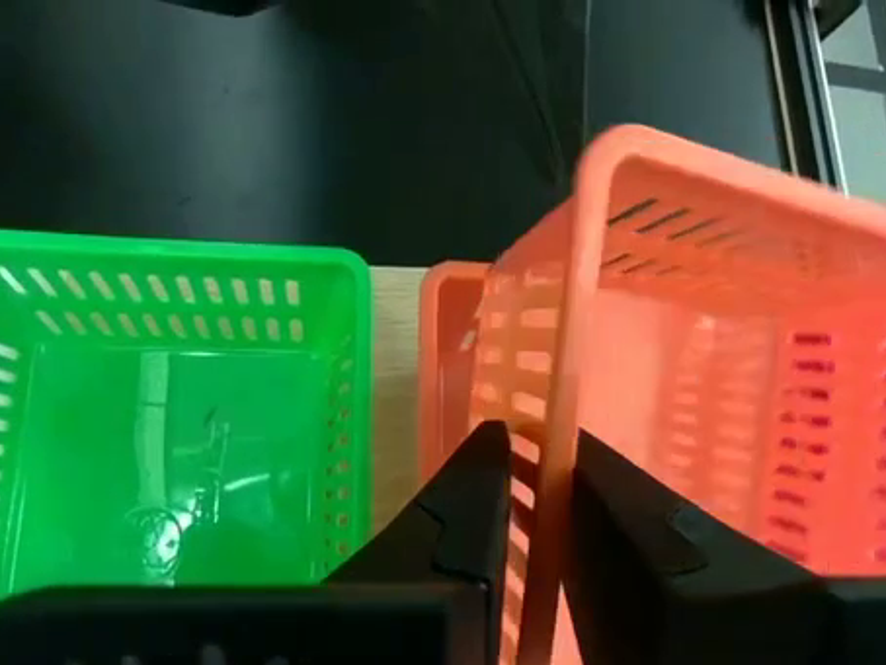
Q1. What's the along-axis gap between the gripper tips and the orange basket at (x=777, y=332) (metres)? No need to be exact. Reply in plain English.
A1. The approach-axis offset between the TCP and the orange basket at (x=777, y=332) is 0.08 metres.

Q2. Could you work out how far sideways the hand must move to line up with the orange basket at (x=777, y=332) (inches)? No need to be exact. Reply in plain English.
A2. Taken left-right from the claw, the orange basket at (x=777, y=332) is located 3 inches to the right.

